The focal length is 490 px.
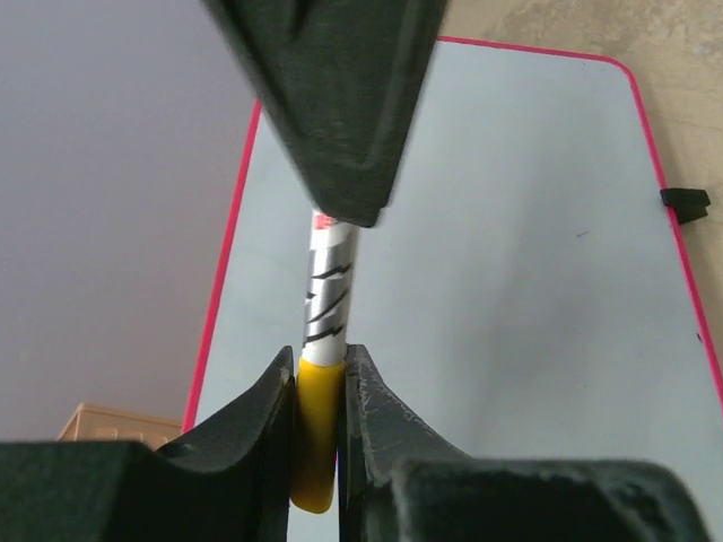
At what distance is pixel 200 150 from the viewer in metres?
0.669

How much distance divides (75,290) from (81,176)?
137 millimetres

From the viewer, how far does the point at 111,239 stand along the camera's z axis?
23.46 inches

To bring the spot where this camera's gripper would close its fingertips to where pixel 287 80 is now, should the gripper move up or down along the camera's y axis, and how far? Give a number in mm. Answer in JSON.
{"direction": "up", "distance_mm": 60}

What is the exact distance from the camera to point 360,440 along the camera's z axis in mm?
79

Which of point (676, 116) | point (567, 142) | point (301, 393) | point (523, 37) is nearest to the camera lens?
point (301, 393)

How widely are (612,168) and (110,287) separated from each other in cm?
55.9

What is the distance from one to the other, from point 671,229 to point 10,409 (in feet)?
2.167

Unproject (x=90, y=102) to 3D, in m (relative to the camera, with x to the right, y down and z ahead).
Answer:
(-0.329, -0.205, 0.581)

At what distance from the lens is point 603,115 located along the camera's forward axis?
37.8cm

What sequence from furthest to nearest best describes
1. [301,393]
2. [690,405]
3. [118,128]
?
1. [118,128]
2. [690,405]
3. [301,393]

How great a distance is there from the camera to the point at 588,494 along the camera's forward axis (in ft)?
0.108

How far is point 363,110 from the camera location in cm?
8.6

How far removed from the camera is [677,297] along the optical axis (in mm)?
306

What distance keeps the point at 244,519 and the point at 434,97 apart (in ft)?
1.145

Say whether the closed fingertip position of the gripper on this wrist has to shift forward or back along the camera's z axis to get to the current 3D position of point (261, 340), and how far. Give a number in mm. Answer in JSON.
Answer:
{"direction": "forward", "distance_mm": 117}

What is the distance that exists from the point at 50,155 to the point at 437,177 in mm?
475

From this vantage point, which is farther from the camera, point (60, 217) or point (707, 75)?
point (60, 217)

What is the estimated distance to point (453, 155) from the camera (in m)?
0.340

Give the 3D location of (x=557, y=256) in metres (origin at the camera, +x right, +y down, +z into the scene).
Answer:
(0.125, -0.009, 0.311)

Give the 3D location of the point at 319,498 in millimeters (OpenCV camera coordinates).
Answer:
(-10, 53, 113)

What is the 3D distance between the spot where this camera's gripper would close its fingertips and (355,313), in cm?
13.0

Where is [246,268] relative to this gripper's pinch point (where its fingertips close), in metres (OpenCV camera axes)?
(-0.057, -0.028, 0.136)

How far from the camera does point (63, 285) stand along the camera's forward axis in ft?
1.849

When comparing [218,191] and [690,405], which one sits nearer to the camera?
[690,405]

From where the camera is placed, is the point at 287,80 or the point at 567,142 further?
the point at 567,142

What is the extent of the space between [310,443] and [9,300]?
564 mm
